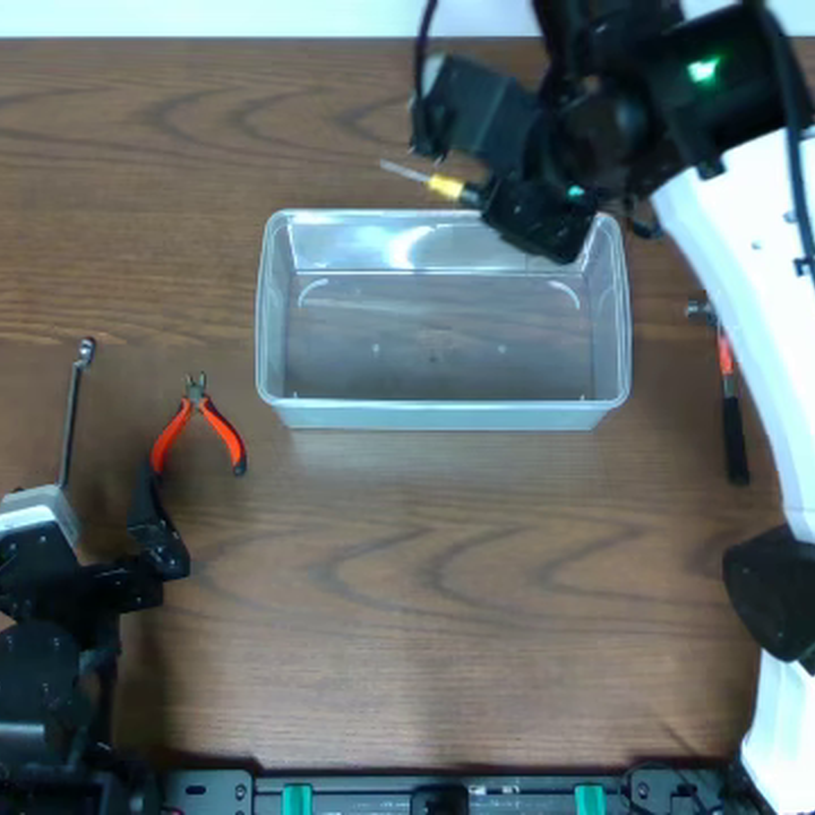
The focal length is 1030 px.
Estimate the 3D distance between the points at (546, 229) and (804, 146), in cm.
19.2
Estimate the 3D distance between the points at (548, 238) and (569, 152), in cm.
7.0
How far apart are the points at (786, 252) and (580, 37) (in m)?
0.161
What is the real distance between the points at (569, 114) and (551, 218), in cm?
6.7
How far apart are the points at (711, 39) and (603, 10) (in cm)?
6.9
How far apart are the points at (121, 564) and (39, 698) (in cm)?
12.4
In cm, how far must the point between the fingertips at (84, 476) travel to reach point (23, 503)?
4.9
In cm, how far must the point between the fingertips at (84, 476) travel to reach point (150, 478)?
5.4
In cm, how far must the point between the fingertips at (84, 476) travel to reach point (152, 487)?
5.5
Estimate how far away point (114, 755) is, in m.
0.708
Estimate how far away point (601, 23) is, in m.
0.502
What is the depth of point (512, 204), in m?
0.616
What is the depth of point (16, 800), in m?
0.616
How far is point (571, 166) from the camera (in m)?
0.579
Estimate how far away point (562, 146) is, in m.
0.568
